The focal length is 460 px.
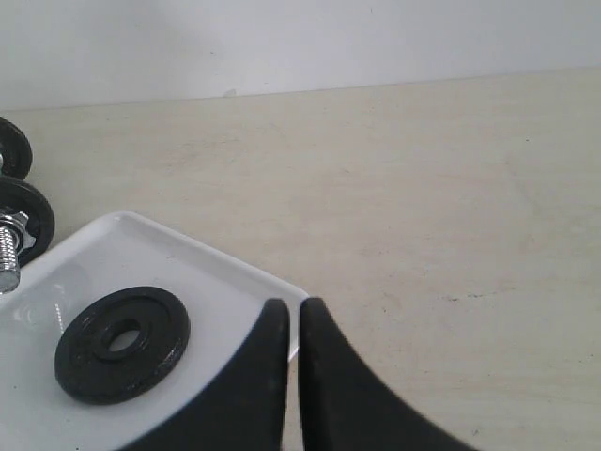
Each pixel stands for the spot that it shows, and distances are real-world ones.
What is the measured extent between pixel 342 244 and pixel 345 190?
0.271 ft

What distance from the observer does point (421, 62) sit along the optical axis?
24.75 inches

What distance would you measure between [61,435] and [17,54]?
24.52 inches

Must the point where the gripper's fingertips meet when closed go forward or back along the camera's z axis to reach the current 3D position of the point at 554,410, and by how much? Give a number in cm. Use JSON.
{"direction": "forward", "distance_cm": 14.1}

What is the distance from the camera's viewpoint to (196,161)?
21.74 inches

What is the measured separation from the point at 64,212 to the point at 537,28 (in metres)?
0.601

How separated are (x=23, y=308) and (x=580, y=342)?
1.363 feet

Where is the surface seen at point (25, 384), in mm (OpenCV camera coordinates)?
(-190, 124, 325)

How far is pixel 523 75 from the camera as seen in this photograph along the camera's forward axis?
2.031ft

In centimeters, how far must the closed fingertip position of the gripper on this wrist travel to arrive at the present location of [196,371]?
22.1

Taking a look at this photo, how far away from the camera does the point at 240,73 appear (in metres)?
0.674

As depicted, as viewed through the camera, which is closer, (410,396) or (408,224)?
(410,396)

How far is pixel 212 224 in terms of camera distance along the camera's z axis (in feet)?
1.466

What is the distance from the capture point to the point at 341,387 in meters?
0.076

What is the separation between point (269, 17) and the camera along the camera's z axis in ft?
2.030

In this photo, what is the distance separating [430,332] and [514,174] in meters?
0.210

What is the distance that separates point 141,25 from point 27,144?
22.7 centimetres

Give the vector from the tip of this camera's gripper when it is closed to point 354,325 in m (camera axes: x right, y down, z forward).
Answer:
(0.040, 0.052, 0.207)

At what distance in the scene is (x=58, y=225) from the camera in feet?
1.578

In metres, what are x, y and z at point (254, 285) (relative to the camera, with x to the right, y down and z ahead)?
(-0.036, 0.063, 0.370)

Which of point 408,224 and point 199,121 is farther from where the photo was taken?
point 199,121

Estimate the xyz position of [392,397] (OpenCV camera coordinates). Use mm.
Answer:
(15, 30, 74)

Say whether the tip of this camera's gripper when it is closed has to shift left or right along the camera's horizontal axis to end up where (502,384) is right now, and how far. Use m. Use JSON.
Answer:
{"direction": "right", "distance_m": 0.122}

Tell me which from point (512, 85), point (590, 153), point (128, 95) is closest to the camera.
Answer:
point (590, 153)

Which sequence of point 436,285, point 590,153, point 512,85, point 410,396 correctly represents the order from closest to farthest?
point 410,396, point 436,285, point 590,153, point 512,85

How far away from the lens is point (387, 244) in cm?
38.9

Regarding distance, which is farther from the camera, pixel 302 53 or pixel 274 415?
pixel 302 53
